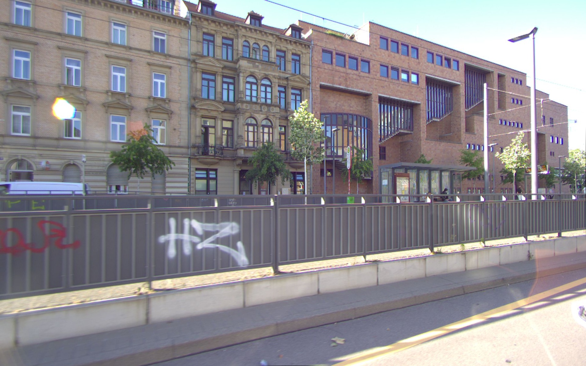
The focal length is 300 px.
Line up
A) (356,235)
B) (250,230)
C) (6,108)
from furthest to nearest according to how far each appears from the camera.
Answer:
(6,108) > (356,235) > (250,230)

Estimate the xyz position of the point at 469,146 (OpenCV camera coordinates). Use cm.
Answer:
(2622, -557, 4517)

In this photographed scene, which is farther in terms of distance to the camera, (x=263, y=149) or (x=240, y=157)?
(x=240, y=157)

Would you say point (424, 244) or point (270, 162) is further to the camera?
point (270, 162)

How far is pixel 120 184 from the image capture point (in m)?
24.3

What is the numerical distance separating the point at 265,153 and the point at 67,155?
48.3 ft

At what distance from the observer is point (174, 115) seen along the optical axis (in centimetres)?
2583

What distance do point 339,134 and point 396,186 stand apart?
19.8 m

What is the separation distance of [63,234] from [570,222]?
32.4 feet

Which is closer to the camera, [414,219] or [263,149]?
[414,219]

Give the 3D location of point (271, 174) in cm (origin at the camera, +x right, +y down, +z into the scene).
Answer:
(-203, -86, 2576)

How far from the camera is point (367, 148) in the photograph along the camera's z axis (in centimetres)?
3496

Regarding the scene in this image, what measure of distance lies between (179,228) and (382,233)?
9.55 ft

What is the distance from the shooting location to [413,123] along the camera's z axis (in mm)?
40961

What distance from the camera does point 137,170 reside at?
71.0 feet

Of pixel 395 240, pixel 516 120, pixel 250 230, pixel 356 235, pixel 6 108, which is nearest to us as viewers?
pixel 250 230

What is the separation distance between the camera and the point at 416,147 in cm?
4030

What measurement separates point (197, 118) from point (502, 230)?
24948mm

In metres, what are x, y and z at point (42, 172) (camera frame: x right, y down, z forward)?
(-18.18, -0.86, 21.64)

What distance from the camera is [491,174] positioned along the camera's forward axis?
47587 millimetres

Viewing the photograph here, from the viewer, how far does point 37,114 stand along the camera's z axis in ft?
70.8

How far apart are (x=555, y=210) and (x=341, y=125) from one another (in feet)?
87.1

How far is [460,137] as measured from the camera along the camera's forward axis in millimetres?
44011
